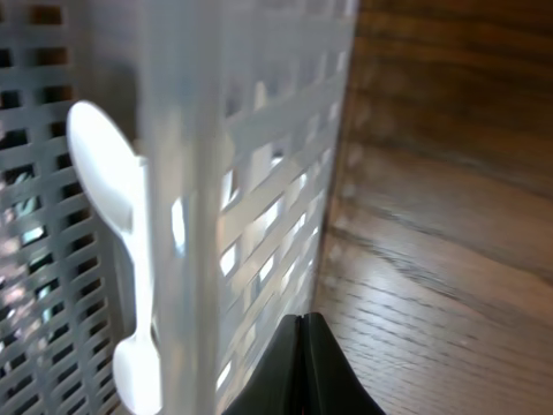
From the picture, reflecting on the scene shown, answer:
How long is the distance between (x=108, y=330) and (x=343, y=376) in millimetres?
178

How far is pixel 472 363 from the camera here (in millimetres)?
133

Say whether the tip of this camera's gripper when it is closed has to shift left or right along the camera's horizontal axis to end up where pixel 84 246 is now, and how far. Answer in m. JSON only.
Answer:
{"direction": "left", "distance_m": 0.092}

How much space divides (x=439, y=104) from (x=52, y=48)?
5.20 inches

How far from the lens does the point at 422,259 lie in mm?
125

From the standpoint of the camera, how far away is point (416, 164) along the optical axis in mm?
114

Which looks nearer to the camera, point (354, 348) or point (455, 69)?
point (455, 69)

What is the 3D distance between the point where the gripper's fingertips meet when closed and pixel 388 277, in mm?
54

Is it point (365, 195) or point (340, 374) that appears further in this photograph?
point (365, 195)

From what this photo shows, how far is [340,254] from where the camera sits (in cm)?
13.9

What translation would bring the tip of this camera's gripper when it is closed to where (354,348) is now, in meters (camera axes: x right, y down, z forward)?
(0.027, 0.024, 0.059)

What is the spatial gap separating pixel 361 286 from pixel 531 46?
3.64 inches

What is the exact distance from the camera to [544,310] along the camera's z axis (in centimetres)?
11.4

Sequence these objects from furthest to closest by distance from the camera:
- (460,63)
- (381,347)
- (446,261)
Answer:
(381,347)
(446,261)
(460,63)

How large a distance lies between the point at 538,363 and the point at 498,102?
3.55 inches

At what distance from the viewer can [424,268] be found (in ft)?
0.41

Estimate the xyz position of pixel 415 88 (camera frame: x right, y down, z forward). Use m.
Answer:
(0.040, -0.035, 0.106)

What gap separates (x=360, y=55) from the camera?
10.9 cm

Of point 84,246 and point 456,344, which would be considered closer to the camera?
point 456,344

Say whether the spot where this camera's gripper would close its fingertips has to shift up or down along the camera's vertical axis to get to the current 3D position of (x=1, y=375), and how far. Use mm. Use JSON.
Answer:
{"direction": "down", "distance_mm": 35}

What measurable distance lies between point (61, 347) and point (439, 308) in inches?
6.71

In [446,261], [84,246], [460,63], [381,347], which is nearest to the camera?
[460,63]

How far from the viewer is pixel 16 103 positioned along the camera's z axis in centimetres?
13.1

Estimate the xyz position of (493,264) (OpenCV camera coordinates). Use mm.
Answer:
(70, 18, 116)

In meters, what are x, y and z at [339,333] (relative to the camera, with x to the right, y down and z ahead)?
(0.026, 0.052, 0.154)

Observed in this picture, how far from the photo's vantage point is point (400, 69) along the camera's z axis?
0.348ft

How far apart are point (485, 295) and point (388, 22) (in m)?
0.09
